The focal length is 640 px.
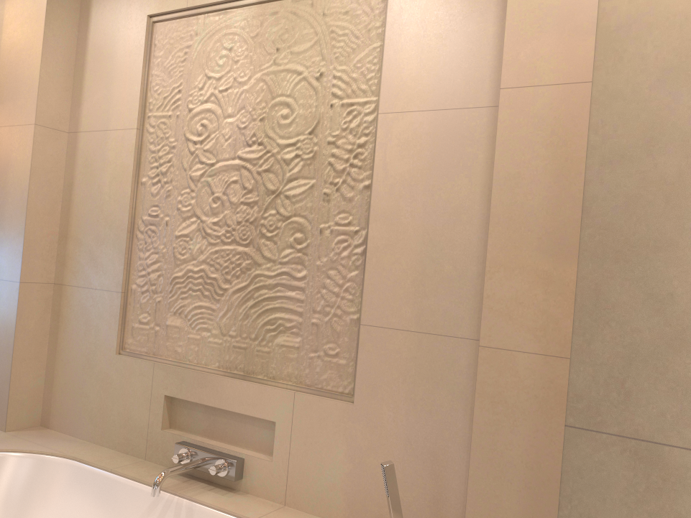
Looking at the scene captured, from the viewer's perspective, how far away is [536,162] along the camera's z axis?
152cm

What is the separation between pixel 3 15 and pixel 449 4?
2.01 metres

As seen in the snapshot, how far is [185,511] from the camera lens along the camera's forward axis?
201cm

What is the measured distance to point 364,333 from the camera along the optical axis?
1905 millimetres

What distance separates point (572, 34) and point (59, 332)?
224 cm

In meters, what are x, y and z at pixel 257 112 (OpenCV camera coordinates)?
(-0.31, -0.51, 2.21)

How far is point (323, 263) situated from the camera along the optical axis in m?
2.03

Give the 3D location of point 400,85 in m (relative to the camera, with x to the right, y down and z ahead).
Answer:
(0.16, -0.52, 1.90)

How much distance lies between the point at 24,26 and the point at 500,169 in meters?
2.16

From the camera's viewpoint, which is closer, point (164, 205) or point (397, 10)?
point (397, 10)

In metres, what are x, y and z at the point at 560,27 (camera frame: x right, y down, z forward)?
(0.51, -0.55, 1.51)

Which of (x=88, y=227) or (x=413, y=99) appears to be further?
(x=88, y=227)

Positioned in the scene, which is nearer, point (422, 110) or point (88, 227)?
point (422, 110)

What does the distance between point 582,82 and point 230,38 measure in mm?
1321

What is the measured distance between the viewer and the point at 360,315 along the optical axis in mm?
1934

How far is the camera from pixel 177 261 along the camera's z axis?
236 cm

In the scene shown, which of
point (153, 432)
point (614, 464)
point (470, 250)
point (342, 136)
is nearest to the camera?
point (614, 464)

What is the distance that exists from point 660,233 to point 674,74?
17 cm

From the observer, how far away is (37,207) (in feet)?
8.56

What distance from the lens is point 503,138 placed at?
1.57 metres

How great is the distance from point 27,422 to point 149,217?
1015 millimetres

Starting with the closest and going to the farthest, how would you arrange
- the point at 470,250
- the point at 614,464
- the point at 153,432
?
1. the point at 614,464
2. the point at 470,250
3. the point at 153,432

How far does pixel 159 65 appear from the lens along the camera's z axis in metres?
2.48
